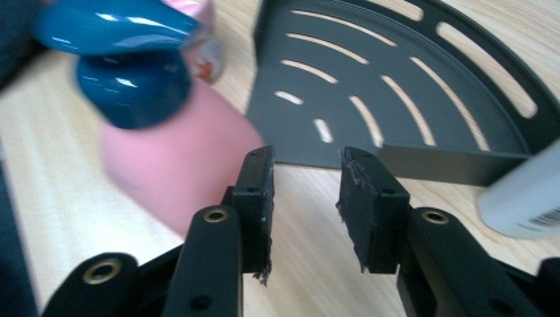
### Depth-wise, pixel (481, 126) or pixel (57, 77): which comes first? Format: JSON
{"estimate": "pixel (481, 126)"}

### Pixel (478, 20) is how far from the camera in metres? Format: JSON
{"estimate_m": 0.301}

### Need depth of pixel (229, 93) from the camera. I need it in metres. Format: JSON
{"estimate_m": 0.259}

